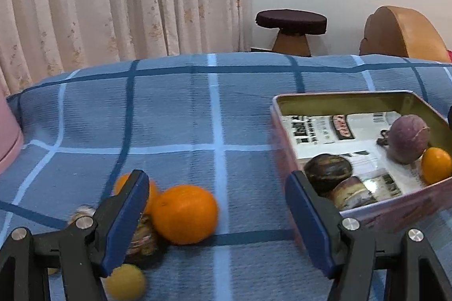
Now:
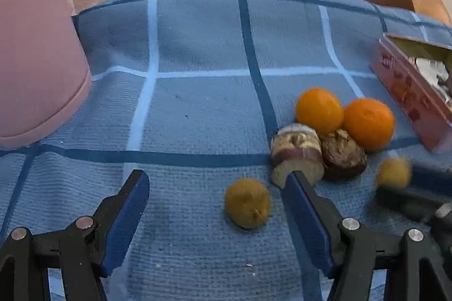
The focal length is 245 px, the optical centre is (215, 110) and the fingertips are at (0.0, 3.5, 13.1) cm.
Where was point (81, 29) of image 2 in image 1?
[22, 105]
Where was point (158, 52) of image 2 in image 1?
[63, 129]
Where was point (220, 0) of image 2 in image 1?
[112, 82]
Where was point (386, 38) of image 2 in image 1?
[275, 101]
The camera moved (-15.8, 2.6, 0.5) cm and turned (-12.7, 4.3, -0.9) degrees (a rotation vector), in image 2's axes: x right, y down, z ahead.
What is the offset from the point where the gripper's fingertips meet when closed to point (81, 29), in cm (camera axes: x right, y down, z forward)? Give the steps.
In image 1: (22, 105)
Lens distortion: too large to triangulate
Estimated depth ≈ 25.6 cm
Right of the camera ≈ -16.4 cm
Down from the camera ≈ -10.1 cm
Offset = (right, down, depth) − fingertips = (-16.4, -10.1, 25.6) − (0.0, 3.5, 13.1) = (-16.4, -13.6, 12.5) cm
Is that point where the fingertips would close? no
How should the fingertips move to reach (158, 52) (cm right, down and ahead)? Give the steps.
In image 1: (63, 129)
Lens distortion: too large to triangulate
Estimated depth ≈ 25.5 cm
Right of the camera ≈ -6.1 cm
Down from the camera ≈ -6.4 cm
Offset = (right, down, depth) − fingertips = (-6.1, -6.4, 25.5) − (0.0, 3.5, 13.1) = (-6.1, -9.9, 12.4) cm
Is that point where the fingertips would close? no
